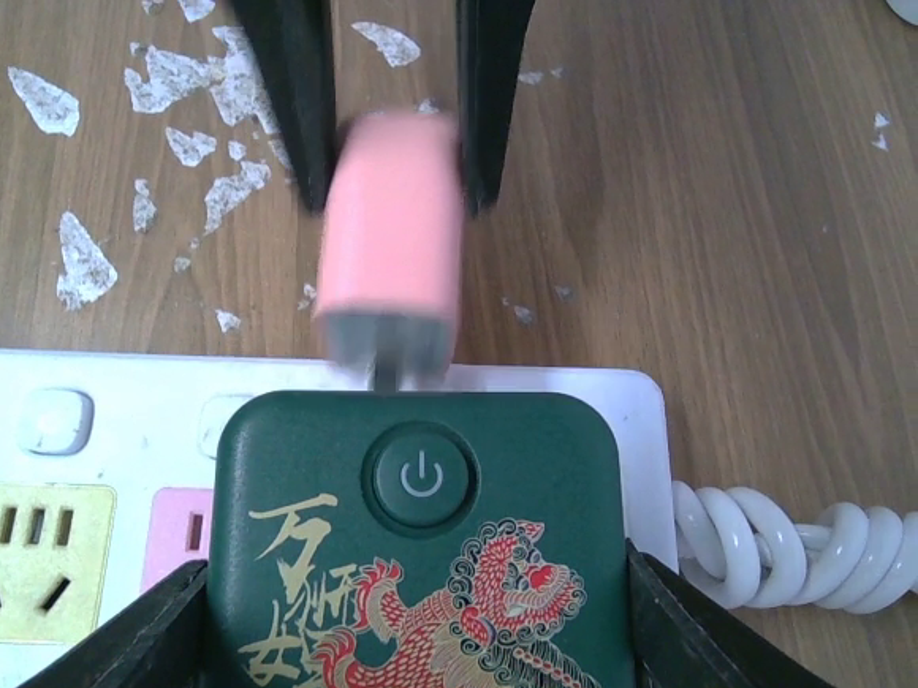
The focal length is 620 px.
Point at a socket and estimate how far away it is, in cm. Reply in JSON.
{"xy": [34, 541], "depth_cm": 13.6}
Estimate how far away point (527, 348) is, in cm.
18.6
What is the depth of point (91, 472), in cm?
14.1
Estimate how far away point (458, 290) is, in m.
0.114
